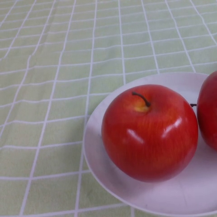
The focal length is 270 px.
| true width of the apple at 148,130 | 7.8 cm. |
